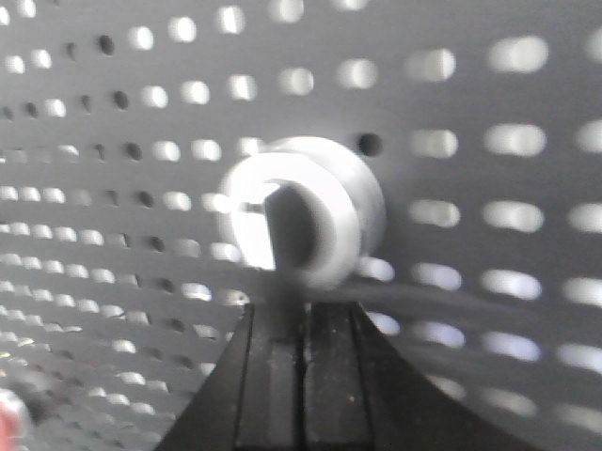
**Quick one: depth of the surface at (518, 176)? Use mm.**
Its depth is about 110 mm.

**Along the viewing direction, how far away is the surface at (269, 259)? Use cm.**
The depth is 12.3 cm.

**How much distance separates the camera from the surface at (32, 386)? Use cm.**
The surface at (32, 386) sits about 25.0 cm away.

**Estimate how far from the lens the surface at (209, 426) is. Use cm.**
Looks like 7.0 cm.

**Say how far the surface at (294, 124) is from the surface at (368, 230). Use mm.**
I get 36 mm.

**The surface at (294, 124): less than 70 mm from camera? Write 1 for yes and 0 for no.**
0

